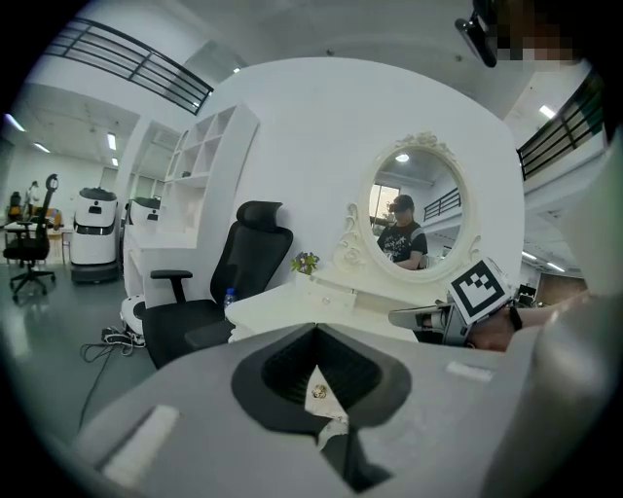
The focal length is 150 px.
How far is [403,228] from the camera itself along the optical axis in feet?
1.901

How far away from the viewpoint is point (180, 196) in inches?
42.94

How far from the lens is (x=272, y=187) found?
898 millimetres

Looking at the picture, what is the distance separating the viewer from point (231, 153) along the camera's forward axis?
0.871 meters

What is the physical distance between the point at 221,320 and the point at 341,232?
0.787 metres

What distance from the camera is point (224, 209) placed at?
963 mm

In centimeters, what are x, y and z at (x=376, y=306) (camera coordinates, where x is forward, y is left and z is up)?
(53.0, -24.7, -22.2)

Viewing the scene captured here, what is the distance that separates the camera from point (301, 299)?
20.44 inches

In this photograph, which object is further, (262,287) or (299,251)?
(299,251)

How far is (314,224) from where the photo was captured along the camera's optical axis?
2.570ft

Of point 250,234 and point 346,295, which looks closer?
point 346,295

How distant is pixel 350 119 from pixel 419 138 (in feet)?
1.462

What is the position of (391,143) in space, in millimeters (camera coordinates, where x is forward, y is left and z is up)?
(541, -361, 495)

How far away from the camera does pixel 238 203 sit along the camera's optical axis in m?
1.002

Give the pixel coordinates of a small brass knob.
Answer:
[317,392]

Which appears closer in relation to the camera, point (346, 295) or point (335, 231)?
point (346, 295)

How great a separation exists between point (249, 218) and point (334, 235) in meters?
0.504

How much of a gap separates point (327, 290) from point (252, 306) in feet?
0.889
